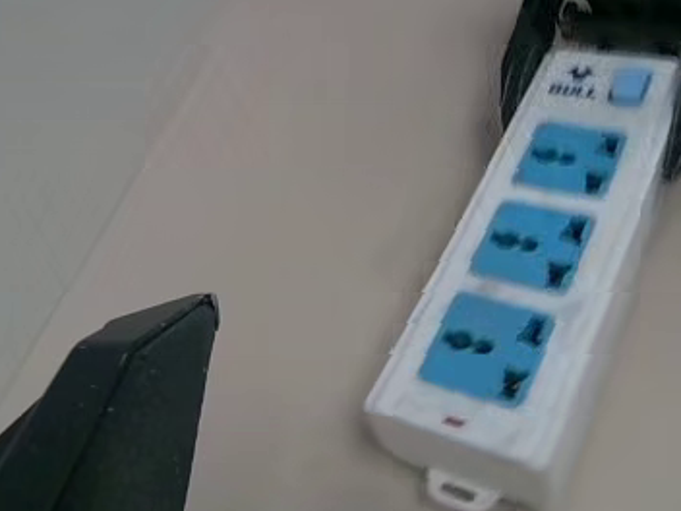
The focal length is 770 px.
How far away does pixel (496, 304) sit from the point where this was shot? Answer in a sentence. The depth at pixel (496, 304) is 23.7 cm.
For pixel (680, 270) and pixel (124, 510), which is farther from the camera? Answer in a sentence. Given pixel (680, 270) and pixel (124, 510), the farther one from the lens is pixel (680, 270).
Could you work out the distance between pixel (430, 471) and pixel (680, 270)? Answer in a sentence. A straight line from pixel (430, 471) to pixel (680, 270) would be 12.1 cm long.
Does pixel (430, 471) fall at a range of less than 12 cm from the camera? no
